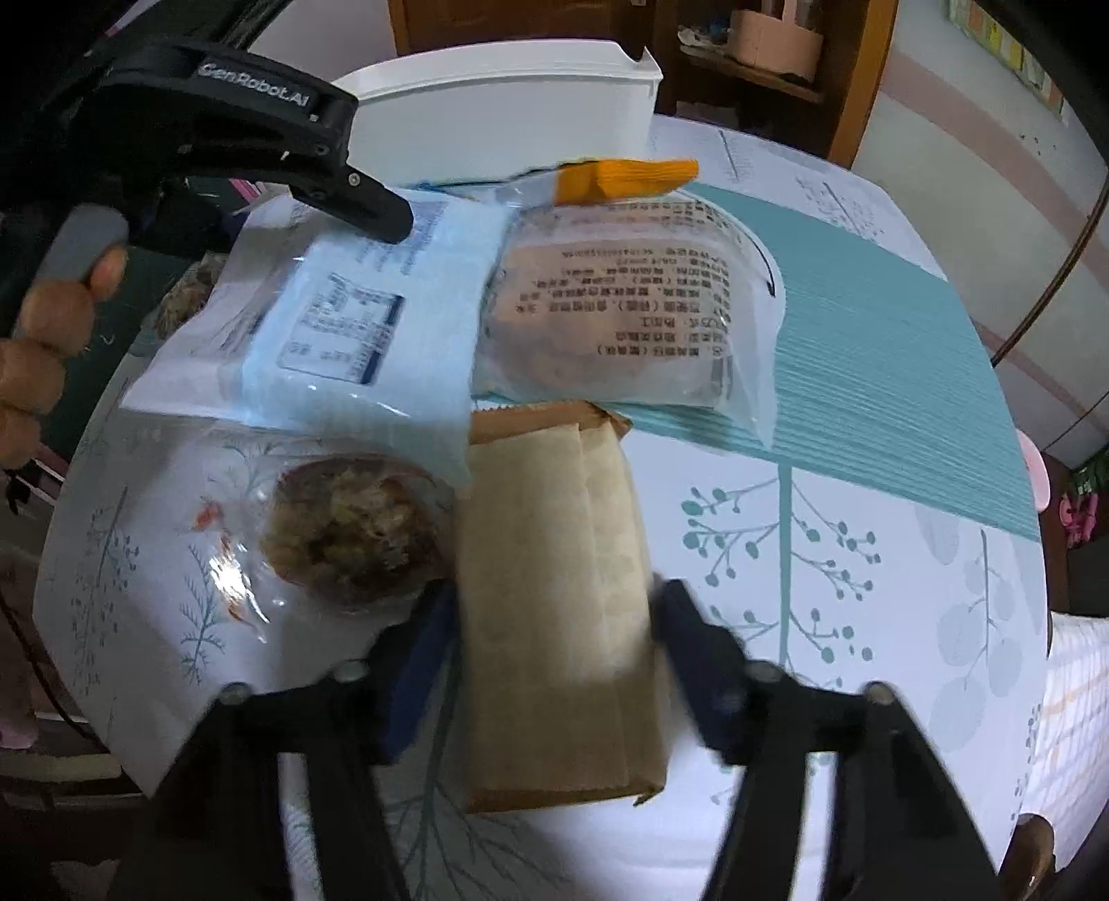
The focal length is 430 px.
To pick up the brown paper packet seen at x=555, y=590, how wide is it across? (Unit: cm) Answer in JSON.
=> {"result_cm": 5.1}
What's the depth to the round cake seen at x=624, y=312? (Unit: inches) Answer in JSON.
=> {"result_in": 4.7}
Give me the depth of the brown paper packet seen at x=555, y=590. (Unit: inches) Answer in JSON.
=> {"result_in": 4.2}
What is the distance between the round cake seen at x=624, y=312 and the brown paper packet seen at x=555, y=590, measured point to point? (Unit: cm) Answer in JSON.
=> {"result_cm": 8.2}
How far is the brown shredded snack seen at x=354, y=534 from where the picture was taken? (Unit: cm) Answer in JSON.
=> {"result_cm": 10.3}
